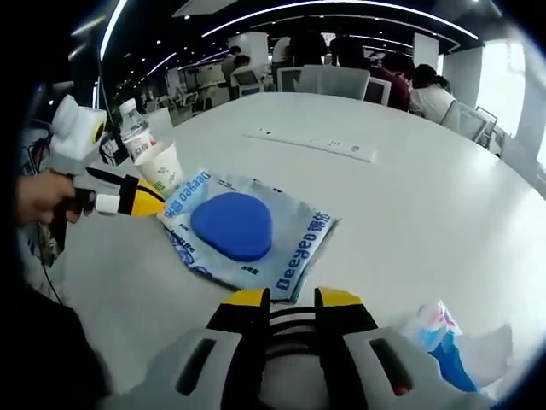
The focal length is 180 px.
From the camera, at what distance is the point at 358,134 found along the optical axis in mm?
394

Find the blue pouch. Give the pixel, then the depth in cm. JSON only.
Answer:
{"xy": [231, 225], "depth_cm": 19.3}

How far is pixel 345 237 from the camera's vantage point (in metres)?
0.191

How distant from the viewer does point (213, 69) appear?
346.9 centimetres

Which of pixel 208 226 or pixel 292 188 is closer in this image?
pixel 208 226

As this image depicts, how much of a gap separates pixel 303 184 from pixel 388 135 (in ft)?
1.086

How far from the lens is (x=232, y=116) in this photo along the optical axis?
0.572 meters

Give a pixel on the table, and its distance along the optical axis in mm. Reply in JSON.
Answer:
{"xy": [410, 187], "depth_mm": 247}

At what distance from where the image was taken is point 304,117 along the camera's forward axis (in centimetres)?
49.7

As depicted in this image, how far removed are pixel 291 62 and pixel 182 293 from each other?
2.415m

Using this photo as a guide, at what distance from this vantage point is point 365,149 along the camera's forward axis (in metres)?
0.337

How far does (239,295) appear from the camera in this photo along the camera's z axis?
0.094 m

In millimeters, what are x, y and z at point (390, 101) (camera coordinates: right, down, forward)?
(651, -676, 850)

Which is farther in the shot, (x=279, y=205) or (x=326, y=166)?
(x=326, y=166)

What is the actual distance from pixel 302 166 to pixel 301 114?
0.319m

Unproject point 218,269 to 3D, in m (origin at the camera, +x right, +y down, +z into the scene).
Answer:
(-0.068, 0.061, 0.163)

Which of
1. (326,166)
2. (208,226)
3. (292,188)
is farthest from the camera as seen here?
(326,166)

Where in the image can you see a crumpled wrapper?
(453, 342)

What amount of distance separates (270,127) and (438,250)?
0.450 metres

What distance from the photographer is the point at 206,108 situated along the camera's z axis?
3683mm
